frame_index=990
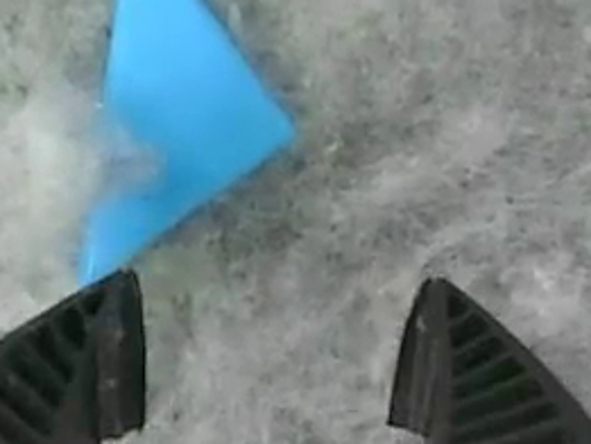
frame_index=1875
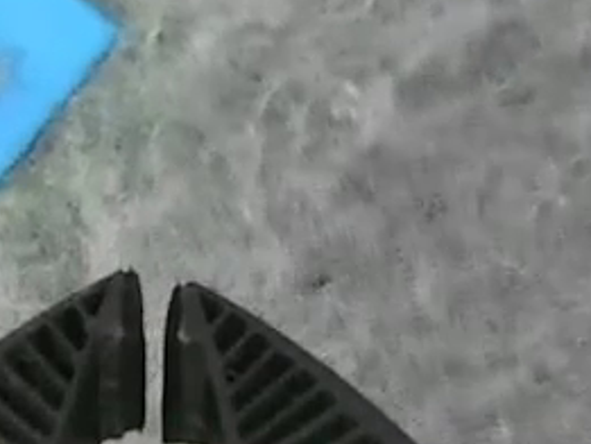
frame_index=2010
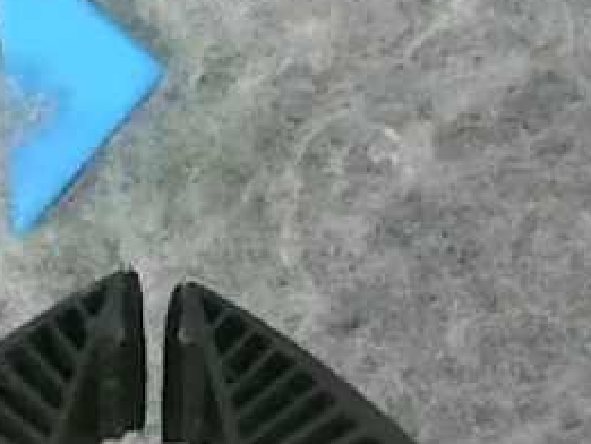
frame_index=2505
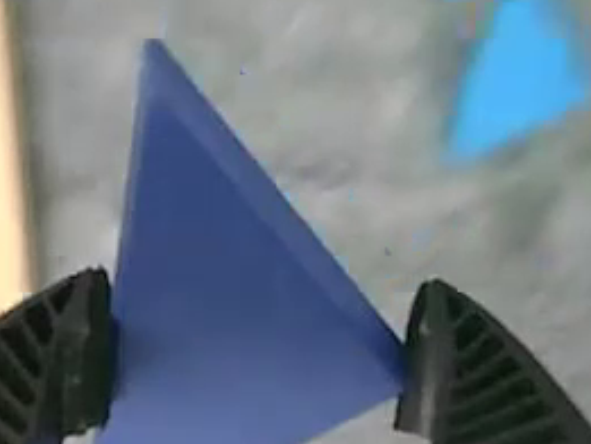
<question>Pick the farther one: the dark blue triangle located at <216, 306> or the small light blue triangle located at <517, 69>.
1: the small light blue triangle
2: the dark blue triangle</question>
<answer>1</answer>
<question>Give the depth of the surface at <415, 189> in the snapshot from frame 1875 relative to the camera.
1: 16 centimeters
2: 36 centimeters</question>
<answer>1</answer>
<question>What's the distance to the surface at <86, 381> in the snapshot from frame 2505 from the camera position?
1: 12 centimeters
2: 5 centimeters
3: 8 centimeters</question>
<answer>1</answer>
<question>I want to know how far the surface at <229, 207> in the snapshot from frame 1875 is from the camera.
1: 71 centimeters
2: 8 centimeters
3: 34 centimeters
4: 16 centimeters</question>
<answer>4</answer>
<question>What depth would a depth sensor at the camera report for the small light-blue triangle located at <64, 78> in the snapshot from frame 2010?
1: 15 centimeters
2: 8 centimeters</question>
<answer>1</answer>
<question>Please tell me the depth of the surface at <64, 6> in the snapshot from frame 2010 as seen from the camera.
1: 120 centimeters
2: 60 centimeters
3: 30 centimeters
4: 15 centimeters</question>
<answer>4</answer>
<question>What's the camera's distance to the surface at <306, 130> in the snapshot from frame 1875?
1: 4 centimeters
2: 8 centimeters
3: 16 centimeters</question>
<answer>3</answer>
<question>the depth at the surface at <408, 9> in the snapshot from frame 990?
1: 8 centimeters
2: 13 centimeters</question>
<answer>2</answer>
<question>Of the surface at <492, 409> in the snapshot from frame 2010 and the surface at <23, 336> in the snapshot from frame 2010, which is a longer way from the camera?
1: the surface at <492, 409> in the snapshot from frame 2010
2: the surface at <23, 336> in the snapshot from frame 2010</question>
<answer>1</answer>
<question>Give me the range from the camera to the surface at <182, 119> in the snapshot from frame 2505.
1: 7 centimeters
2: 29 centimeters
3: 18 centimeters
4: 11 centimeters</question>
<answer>4</answer>
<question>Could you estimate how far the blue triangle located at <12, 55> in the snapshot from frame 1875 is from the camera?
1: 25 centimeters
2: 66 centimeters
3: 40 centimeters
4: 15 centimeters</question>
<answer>4</answer>
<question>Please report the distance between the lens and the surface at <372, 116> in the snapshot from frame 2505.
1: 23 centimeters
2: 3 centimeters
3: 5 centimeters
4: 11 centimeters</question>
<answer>1</answer>
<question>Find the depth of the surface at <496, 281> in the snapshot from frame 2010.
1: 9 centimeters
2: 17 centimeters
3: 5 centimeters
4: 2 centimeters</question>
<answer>2</answer>
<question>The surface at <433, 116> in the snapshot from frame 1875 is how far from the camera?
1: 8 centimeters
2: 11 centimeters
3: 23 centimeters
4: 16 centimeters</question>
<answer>4</answer>
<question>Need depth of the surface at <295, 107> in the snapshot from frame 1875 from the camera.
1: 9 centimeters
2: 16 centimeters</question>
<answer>2</answer>
